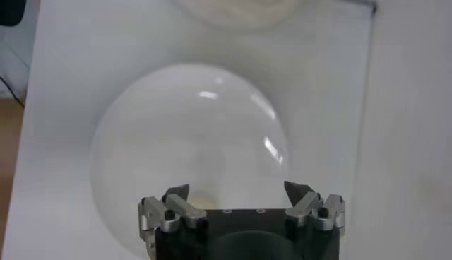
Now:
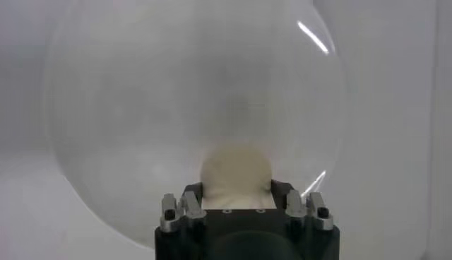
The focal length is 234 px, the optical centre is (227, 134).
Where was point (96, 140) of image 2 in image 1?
[116, 176]
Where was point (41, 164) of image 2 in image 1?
[76, 186]
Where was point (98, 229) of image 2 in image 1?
[102, 237]
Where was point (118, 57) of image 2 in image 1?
[143, 124]
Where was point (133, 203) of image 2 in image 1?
[131, 223]
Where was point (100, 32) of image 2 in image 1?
[136, 109]
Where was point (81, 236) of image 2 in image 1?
[90, 241]
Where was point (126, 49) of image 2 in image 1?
[149, 120]
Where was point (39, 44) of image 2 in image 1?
[95, 109]
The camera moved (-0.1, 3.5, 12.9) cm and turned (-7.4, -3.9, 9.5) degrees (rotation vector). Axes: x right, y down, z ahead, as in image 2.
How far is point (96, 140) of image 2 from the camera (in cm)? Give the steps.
Same point in image 1: (116, 176)
Lens distortion: small
Corrected for the turn = (116, 176) rotated by (7.4, 3.9, -9.5) degrees = (142, 160)
Disparity in x = 142 − 96 = 46 px
Pixels from centre = 142 − 227 = -85 px
Depth = (focal length × move right − pixels from centre × move ahead) ÷ disparity = (234 × (-0.1) − (-85) × 12.9) ÷ 46 = (-23.4 − (-1096.5)) ÷ 46 = 1073.1 ÷ 46 = 23.3 cm
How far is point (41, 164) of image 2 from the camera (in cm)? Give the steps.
Same point in image 1: (76, 186)
Lens distortion: small
Corrected for the turn = (76, 186) rotated by (7.4, 3.9, -9.5) degrees = (108, 175)
Disparity in x = 108 − 41 = 67 px
Pixels from centre = 108 − 227 = -119 px
Depth = (focal length × move right − pixels from centre × move ahead) ÷ disparity = (234 × (-0.1) − (-119) × 12.9) ÷ 67 = (-23.4 − (-1535.1)) ÷ 67 = 1511.7 ÷ 67 = 22.6 cm
